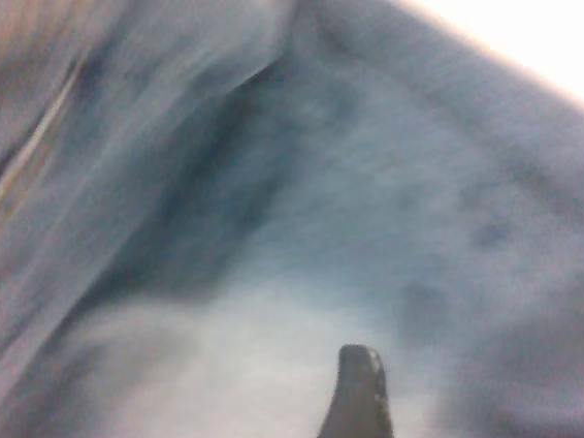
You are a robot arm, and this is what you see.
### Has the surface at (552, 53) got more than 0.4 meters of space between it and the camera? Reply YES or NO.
NO.

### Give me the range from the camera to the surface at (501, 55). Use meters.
About 0.241 meters.

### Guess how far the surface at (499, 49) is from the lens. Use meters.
Looks like 0.241 meters.

